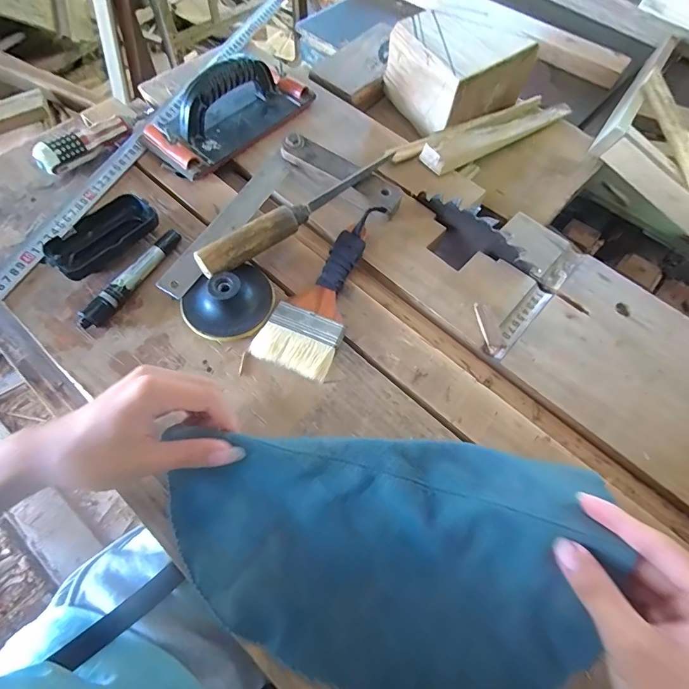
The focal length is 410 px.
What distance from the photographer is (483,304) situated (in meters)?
0.429

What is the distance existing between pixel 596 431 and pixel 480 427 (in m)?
0.114

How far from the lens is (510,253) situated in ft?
1.482

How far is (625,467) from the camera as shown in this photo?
1.233ft

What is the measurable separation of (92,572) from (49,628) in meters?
0.054

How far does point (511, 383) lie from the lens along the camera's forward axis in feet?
1.334

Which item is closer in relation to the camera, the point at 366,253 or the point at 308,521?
the point at 308,521

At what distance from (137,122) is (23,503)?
1.167 m

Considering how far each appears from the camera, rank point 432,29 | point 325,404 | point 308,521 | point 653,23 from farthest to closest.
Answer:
1. point 653,23
2. point 432,29
3. point 325,404
4. point 308,521

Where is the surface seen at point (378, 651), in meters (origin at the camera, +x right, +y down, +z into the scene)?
(0.024, 0.217, 0.288)

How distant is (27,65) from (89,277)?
7.009ft

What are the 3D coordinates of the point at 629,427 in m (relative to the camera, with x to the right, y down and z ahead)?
(0.269, 0.078, 0.384)

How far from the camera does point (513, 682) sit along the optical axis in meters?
0.266

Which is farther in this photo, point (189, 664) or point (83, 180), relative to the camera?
point (83, 180)

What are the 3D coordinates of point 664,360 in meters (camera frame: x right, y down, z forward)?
(0.329, 0.016, 0.418)

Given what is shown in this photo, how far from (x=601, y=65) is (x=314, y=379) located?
2.810 feet

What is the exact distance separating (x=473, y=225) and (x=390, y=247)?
97mm

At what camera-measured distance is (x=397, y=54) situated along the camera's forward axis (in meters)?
0.558

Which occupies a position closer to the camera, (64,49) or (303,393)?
(303,393)

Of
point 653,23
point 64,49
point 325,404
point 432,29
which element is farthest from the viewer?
point 64,49

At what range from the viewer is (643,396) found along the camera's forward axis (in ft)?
1.305

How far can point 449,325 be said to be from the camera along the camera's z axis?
420 millimetres

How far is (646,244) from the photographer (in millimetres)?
686
